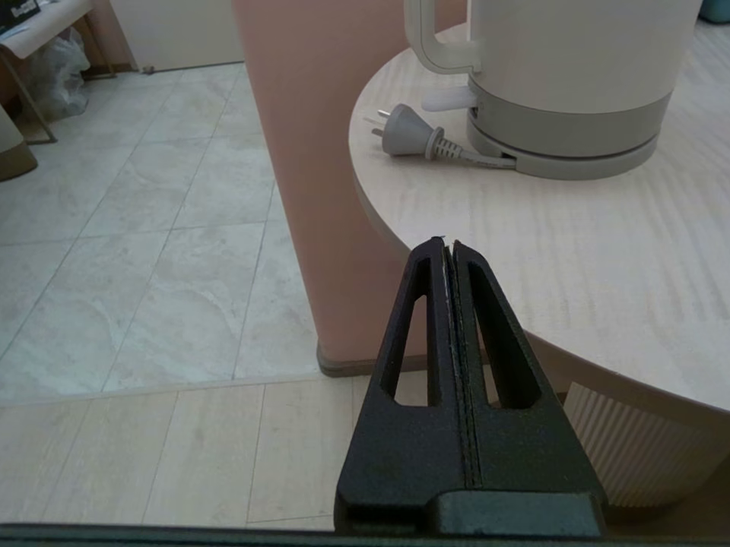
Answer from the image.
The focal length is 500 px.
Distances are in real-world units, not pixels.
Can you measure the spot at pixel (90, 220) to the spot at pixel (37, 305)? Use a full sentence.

The distance from the spot at pixel (90, 220) to the spot at pixel (37, 305) is 36.1cm.

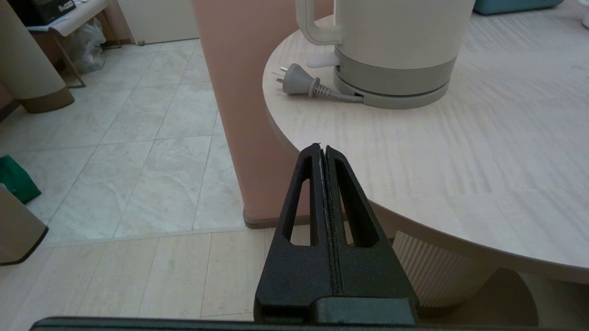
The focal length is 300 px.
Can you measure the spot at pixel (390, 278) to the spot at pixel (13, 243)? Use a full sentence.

The distance from the spot at pixel (390, 278) to the spot at pixel (13, 243) is 142.7cm.

